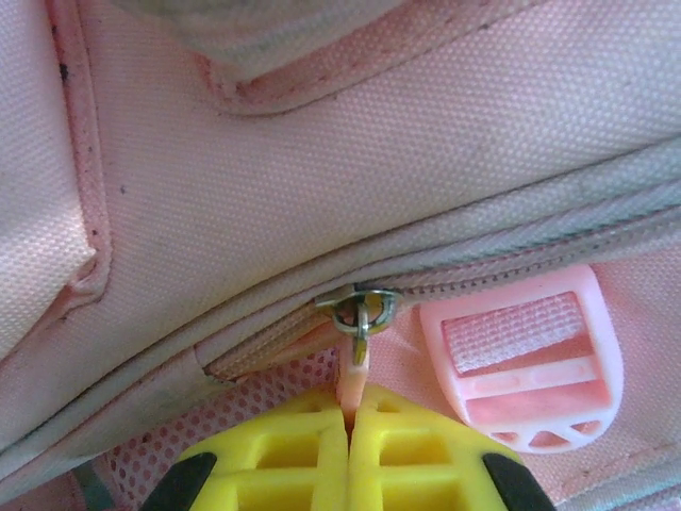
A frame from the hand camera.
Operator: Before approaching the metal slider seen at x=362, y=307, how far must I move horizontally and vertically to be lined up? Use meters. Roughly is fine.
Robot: 0.00m to the right, then 0.03m up
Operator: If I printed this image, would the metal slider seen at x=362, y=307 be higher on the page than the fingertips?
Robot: yes
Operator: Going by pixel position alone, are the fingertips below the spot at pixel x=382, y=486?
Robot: no
